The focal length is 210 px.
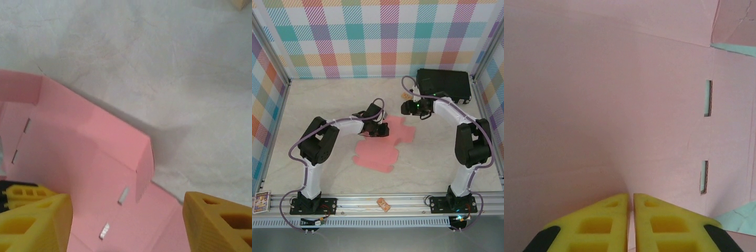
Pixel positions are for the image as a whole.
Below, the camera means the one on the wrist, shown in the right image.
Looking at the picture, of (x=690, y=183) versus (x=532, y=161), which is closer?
(x=532, y=161)

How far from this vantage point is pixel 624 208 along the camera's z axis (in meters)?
0.074

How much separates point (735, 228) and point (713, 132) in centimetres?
7.6

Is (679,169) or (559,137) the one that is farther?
(679,169)

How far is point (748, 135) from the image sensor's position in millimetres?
139

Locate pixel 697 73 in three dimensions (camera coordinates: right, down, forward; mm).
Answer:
(36, -28, 110)

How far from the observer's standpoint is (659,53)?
0.097 metres

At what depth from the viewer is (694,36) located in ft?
0.349

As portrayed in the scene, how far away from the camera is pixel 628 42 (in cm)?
8.9

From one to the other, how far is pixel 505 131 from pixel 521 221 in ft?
0.110

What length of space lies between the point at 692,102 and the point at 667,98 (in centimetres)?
1.8

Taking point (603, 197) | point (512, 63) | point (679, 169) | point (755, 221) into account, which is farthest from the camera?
point (755, 221)

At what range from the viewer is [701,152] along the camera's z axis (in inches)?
4.62

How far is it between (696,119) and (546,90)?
0.078m

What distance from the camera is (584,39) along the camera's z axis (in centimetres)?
7.9

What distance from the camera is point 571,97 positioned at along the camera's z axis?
7.9 cm

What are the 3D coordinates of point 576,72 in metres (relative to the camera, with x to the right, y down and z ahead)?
(-0.021, -0.021, 0.079)
